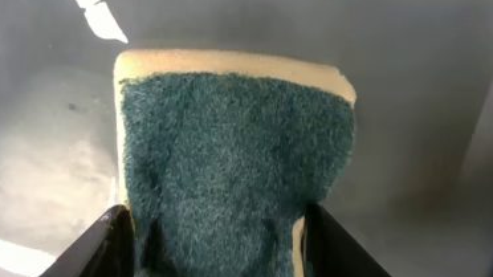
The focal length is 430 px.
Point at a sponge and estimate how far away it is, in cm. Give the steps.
Position in the image: (236, 122)
Opposite edges: (121, 182), (331, 182)
Size in pixels = 331 - 121 = 210 px
Physical size ≈ 4.4 cm
Distance from the camera = focal length * physical size / size in pixels = 430 * 4.4 / 210 = 9.0 cm
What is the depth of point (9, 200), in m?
0.12
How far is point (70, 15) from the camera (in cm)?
11.1
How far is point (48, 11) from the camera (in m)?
0.11
